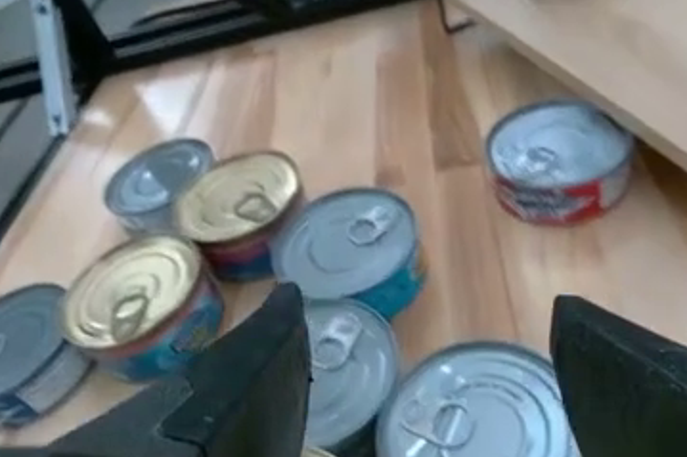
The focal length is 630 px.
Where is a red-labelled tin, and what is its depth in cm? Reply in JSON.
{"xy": [557, 161], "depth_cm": 36.3}
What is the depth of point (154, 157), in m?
0.474
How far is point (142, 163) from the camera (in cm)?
47.1
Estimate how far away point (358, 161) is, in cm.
46.4
